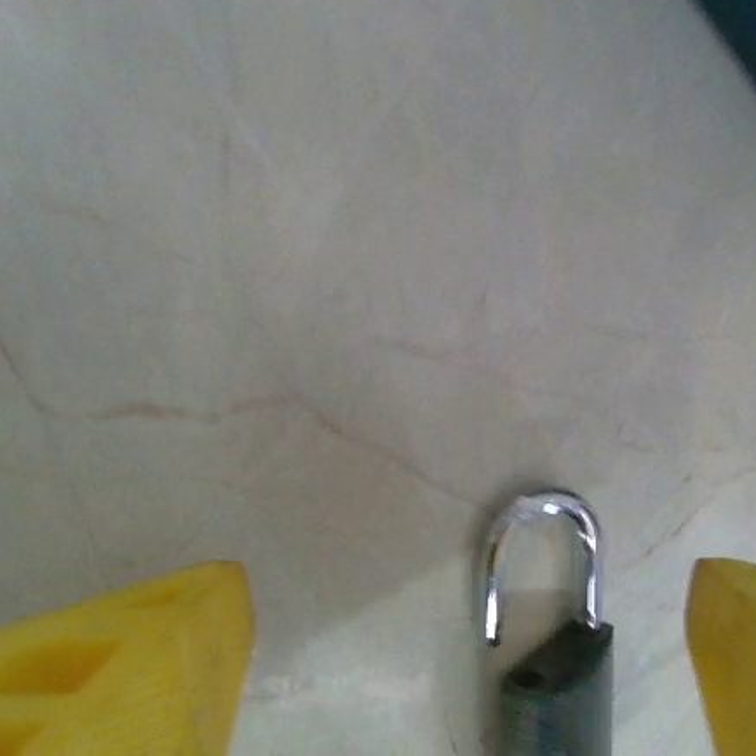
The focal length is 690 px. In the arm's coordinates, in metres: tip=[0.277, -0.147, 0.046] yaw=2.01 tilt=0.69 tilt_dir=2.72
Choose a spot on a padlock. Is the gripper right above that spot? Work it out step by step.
Padlock: pixel (554, 694)
Spot straight below the gripper: (379, 542)
Gap right in the picture: about 0.029 m
Gap up in the picture: about -0.030 m
Picture right, in the arm's axes = (cos(yaw), sin(yaw)) = (cos(2.01), sin(2.01)) = (-0.425, 0.905)
Picture up, in the arm's axes = (-sin(yaw), cos(yaw)) = (-0.905, -0.425)
Move = gap right * picture right + gap up * picture up = 0.029 * (-0.425, 0.905) + (-0.030) * (-0.905, -0.425) = (0.015, 0.039) m
Target = tip + move = (0.277, -0.147) + (0.015, 0.039) = (0.292, -0.108) m
Distance to move = sqrt(0.015^2 + 0.039^2) = 0.042 m
Lined up (within 0.02 m)? 0.042 >= 0.02, so no
